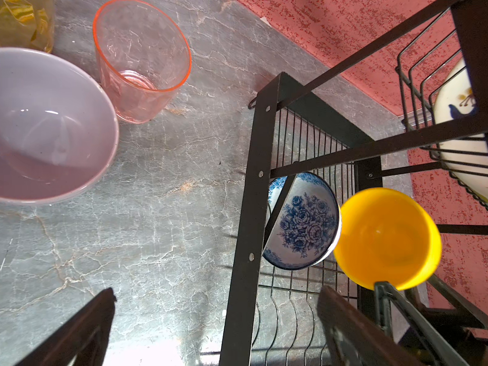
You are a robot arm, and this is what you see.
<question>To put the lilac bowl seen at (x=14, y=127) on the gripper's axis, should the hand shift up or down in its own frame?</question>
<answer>It's up.</answer>
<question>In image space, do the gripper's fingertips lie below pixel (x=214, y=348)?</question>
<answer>No.</answer>
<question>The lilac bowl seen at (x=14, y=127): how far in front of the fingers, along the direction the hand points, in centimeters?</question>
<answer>Around 14.1 centimeters forward.</answer>
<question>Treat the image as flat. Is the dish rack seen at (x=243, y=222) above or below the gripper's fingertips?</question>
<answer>The dish rack seen at (x=243, y=222) appears above the gripper's fingertips in the image.</answer>
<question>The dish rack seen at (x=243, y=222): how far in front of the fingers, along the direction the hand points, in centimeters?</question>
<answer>Around 15.1 centimeters forward.</answer>
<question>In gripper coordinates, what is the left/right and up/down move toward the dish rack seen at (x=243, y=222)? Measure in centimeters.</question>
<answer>It's 3.8 centimeters to the right and 7.3 centimeters down in the gripper's frame.</answer>
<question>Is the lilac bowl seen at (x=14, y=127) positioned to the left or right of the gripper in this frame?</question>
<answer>The answer is left.</answer>
